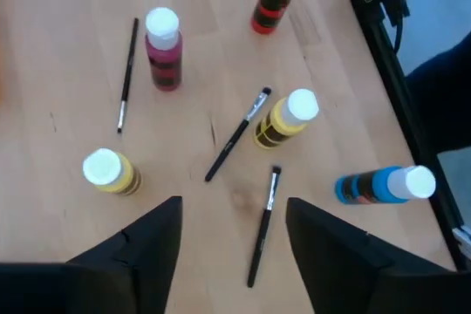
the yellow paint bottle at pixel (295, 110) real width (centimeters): 3
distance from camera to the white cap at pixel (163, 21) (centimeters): 23
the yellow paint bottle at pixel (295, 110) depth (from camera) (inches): 9
